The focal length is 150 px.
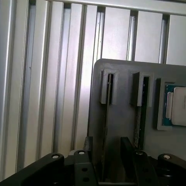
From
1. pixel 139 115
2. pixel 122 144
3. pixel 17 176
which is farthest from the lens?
pixel 139 115

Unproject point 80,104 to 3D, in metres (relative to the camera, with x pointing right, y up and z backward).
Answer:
(-0.015, -0.013, -0.183)

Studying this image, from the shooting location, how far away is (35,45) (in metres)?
0.18

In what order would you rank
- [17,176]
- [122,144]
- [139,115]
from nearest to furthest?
[17,176], [122,144], [139,115]

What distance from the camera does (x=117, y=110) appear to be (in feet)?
0.57

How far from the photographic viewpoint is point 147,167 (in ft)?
0.29

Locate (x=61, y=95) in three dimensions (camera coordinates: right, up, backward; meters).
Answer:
(-0.038, -0.003, -0.184)

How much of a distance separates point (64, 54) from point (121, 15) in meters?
0.08

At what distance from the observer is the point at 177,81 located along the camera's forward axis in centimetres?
17.6

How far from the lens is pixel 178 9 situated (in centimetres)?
18.6

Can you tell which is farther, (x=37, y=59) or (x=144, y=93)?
(x=37, y=59)

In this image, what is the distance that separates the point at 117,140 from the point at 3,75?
0.15 meters

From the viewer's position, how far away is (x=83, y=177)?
0.258 ft

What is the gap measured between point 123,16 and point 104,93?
0.10 metres

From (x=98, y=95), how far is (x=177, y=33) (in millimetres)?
124

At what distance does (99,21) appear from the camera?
18.5 cm

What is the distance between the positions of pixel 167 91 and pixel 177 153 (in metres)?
0.07

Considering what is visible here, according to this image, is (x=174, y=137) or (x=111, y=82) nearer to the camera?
(x=111, y=82)

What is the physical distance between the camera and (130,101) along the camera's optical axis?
17.5 cm

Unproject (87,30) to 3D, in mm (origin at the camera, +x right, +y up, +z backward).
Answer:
(-6, 75, -183)

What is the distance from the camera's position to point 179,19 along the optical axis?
0.19m

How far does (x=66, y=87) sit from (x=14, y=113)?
69mm

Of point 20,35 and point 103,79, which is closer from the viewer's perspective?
point 103,79
